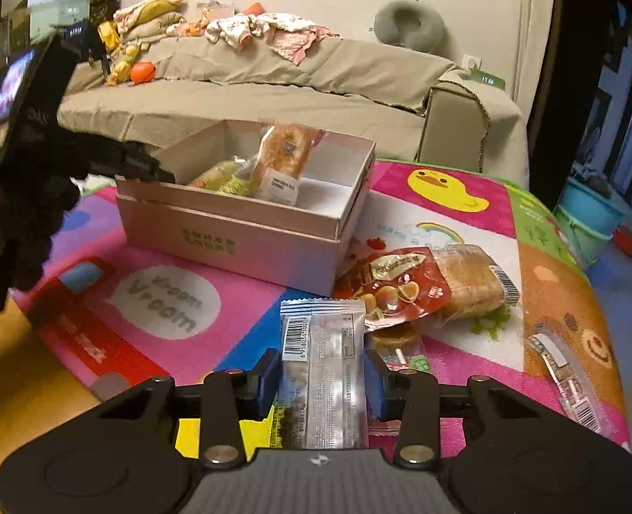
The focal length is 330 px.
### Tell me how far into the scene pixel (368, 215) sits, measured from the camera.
Approximately 35.1 centimeters.

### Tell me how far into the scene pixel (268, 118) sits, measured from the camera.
Approximately 96.5 centimeters.

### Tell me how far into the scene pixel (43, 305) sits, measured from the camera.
Approximately 20.2 centimeters.

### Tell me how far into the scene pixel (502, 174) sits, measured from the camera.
Approximately 69.8 centimeters.

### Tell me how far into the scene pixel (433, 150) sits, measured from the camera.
Approximately 77.8 centimeters.

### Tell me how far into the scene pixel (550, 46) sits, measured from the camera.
Approximately 71.2 centimeters.

